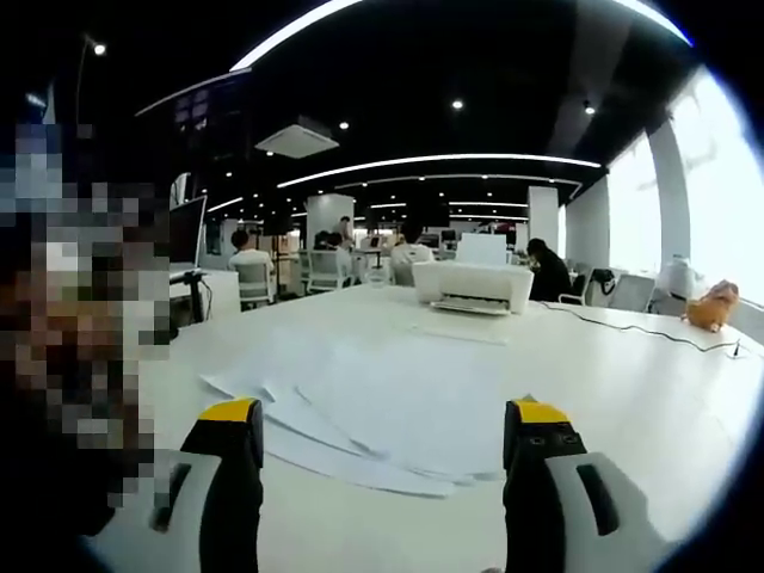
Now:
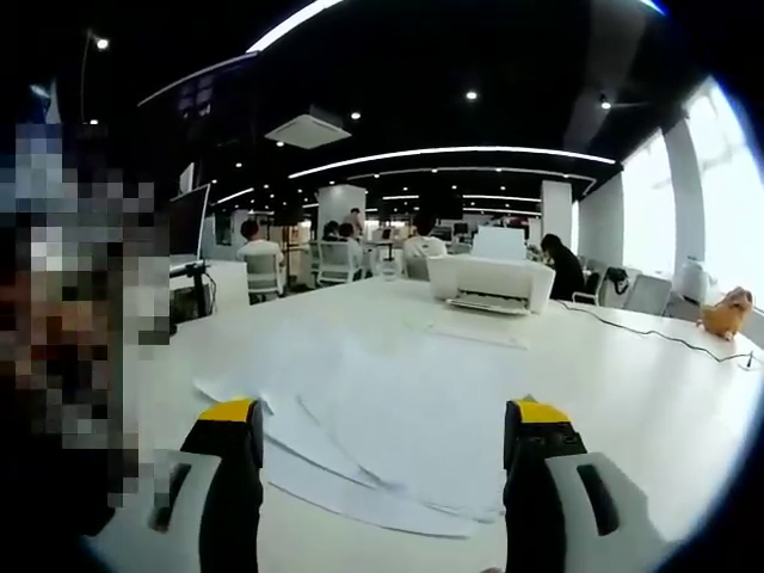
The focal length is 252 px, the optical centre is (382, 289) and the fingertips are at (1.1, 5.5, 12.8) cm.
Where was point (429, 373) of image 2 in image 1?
[413, 366]
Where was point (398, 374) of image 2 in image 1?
[385, 367]
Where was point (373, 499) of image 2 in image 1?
[363, 465]
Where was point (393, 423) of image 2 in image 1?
[381, 406]
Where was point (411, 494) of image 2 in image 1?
[397, 462]
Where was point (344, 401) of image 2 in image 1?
[337, 390]
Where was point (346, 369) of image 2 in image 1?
[339, 365]
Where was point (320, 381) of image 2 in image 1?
[314, 374]
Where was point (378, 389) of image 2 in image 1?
[368, 380]
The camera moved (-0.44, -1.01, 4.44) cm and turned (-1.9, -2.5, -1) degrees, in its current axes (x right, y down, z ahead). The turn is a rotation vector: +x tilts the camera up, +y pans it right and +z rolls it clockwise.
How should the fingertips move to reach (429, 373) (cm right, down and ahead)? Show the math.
In image 1: (413, 366)
Lens distortion: small
With the camera's turn undone = (413, 366) rotated by (1.9, 2.5, 1) degrees = (423, 358)
Shift in y = 358 − 373 = -15 px
Pixels from centre = 358 − 289 = 69 px
Depth = (focal length × move down − pixels from centre × move ahead) / shift = (252 × (-1.01) − 69 × 4.44) / (-15) = (-254.52 − 306.36) / (-15) = -560.88 / (-15) = 37.4 cm
Right of the camera ≈ 7.2 cm
Down from the camera ≈ 13.0 cm
Offset = (right, down, depth) − fingertips = (7.2, 13.0, 37.4) − (1.1, 5.5, 12.8) = (6.1, 7.5, 24.6) cm
Is that point where the fingertips would close? no
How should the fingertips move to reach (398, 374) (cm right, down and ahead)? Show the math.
In image 1: (385, 367)
Lens distortion: small
With the camera's turn undone = (385, 367) rotated by (1.9, 2.5, 1) degrees = (395, 358)
Shift in y = 358 − 374 = -16 px
Pixels from centre = 358 − 289 = 69 px
Depth = (focal length × move down − pixels from centre × move ahead) / shift = (252 × (-1.01) − 69 × 4.44) / (-16) = (-254.52 − 306.36) / (-16) = -560.88 / (-16) = 35.1 cm
Right of the camera ≈ 2.2 cm
Down from the camera ≈ 12.3 cm
Offset = (right, down, depth) − fingertips = (2.2, 12.3, 35.1) − (1.1, 5.5, 12.8) = (1.1, 6.8, 22.3) cm
Is that point where the fingertips would close? no
